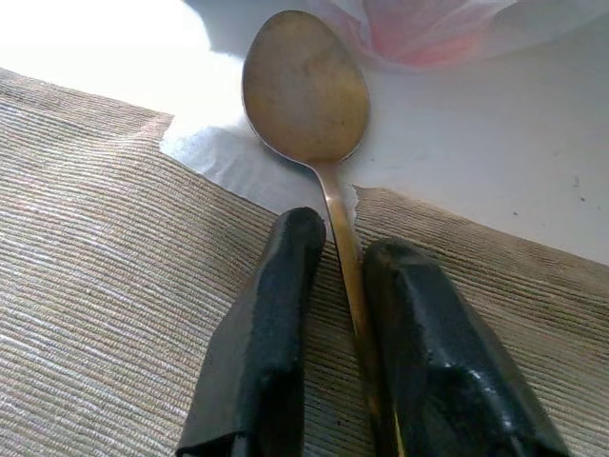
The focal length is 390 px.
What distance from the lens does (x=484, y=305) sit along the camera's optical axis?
10.0 cm

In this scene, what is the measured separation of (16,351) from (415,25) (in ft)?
0.455

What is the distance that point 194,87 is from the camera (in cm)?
13.3

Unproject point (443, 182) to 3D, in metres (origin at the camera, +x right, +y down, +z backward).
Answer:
(0.044, -0.013, -0.118)

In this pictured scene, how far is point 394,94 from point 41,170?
0.113m

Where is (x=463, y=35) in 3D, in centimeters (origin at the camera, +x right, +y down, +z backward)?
(5.3, -6.2, -12.6)

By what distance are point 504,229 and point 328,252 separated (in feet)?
0.174

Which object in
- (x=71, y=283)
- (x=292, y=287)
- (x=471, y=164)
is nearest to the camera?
(x=292, y=287)

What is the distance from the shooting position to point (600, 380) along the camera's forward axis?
93 millimetres

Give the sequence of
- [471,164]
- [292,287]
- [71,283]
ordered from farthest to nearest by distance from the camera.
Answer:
[471,164], [71,283], [292,287]

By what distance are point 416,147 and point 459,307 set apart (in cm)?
6.9

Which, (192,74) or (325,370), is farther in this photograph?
(192,74)

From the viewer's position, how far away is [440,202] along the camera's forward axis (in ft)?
0.376

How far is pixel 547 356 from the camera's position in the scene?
0.095 meters

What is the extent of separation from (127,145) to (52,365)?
0.213ft

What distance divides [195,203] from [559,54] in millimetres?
148

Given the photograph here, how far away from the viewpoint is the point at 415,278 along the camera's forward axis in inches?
3.08

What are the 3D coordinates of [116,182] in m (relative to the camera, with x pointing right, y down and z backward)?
(-0.055, -0.012, -0.112)

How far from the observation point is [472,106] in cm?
13.4

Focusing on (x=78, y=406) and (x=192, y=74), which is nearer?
(x=78, y=406)

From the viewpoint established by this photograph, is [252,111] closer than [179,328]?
No

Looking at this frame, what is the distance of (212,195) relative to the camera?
0.112 metres

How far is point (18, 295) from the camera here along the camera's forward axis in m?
0.096
